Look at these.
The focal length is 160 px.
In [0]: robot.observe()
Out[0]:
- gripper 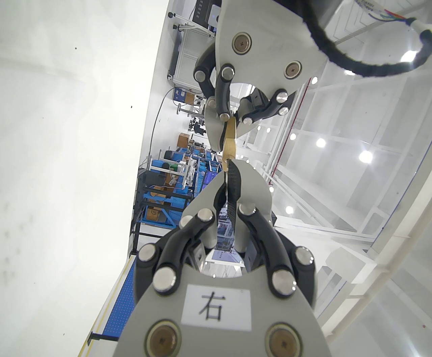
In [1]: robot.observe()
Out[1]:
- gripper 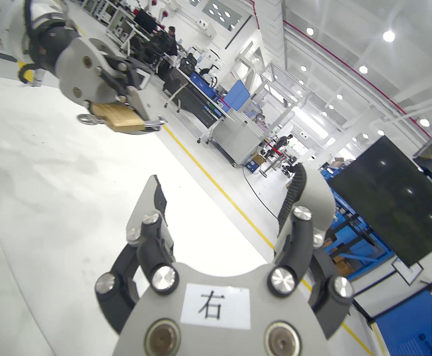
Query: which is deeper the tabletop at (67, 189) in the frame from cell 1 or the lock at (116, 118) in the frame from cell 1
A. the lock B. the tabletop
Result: B.
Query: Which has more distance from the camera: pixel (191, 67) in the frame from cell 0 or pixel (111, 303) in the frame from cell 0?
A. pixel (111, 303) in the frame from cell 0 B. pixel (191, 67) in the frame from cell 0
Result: B.
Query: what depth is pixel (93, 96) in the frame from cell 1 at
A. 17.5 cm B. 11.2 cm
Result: A.
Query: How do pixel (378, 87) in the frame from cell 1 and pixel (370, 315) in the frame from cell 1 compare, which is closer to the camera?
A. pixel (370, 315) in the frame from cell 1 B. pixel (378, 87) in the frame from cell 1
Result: A.
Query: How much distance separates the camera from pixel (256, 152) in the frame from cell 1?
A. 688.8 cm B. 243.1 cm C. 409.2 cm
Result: C.
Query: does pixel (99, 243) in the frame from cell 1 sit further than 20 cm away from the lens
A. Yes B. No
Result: A.
